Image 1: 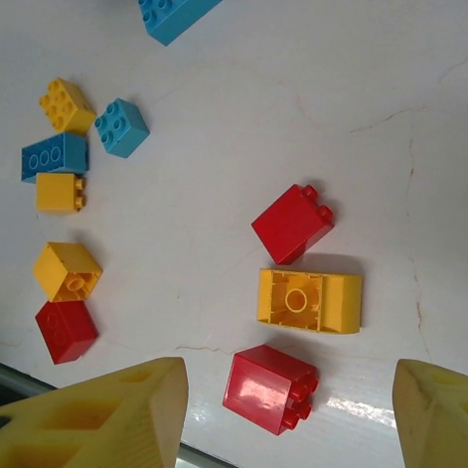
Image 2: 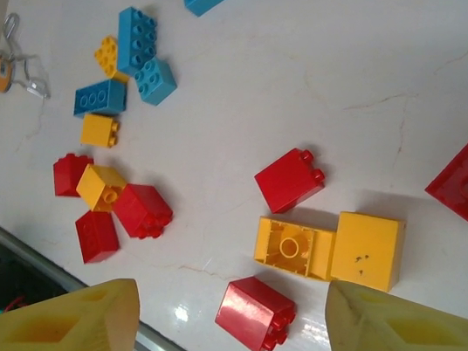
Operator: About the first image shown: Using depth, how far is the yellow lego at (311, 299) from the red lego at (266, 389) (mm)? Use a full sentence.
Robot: As the crow flies, the yellow lego at (311, 299) to the red lego at (266, 389) is 53 mm.
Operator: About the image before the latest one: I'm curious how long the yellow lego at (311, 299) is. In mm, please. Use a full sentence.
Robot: Based on the photo, the length of the yellow lego at (311, 299) is estimated at 59 mm.
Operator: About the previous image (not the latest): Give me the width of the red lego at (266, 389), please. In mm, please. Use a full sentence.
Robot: The span of the red lego at (266, 389) from edge to edge is 50 mm.
